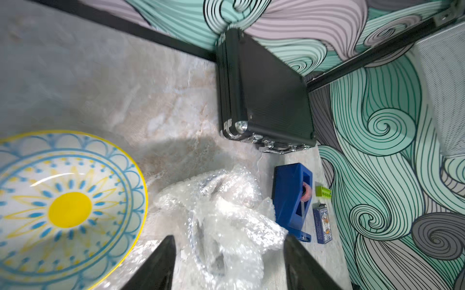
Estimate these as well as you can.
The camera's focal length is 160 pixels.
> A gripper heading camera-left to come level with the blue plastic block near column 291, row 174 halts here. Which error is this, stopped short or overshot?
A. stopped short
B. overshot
B.
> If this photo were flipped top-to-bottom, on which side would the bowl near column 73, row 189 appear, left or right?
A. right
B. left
B.
